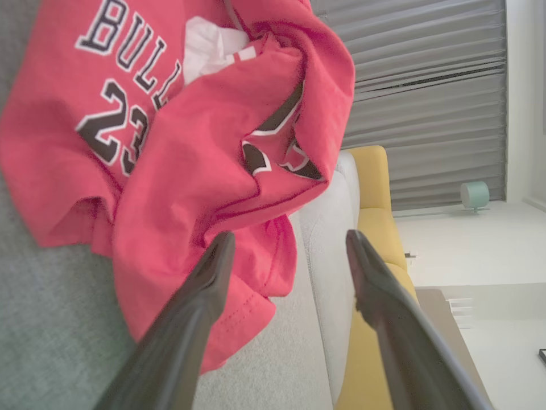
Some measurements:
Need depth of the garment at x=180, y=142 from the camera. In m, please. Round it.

0.1 m

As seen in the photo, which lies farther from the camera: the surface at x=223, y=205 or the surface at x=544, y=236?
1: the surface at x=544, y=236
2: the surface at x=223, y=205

1

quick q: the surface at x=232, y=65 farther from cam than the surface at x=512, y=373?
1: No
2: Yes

1

